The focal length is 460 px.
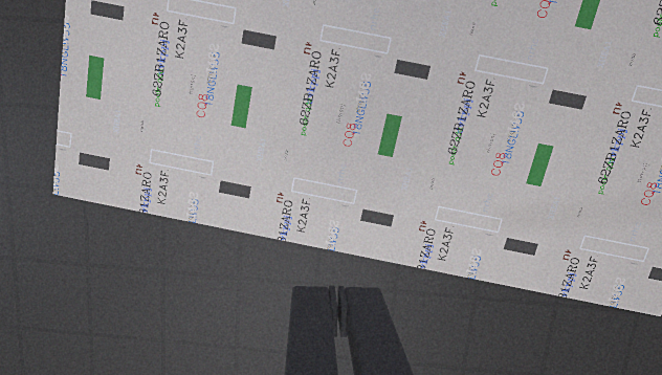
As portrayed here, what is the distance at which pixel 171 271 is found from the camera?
0.733 ft

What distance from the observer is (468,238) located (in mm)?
220

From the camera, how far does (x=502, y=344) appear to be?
231 millimetres

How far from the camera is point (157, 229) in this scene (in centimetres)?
21.9

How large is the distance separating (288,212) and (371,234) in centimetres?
4.1

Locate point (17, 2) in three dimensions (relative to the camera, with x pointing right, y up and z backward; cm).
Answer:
(-13.9, 8.2, -19.9)

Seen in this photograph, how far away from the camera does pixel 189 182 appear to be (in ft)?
0.70

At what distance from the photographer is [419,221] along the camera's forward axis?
0.22 meters

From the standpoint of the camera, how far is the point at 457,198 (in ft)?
0.71

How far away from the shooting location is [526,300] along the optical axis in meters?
0.23

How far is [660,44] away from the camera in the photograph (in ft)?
0.67

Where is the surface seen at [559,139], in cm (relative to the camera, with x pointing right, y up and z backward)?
(10.1, 2.1, -21.2)

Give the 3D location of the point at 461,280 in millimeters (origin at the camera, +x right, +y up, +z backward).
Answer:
(62, -45, -225)

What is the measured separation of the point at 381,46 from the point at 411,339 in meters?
0.14
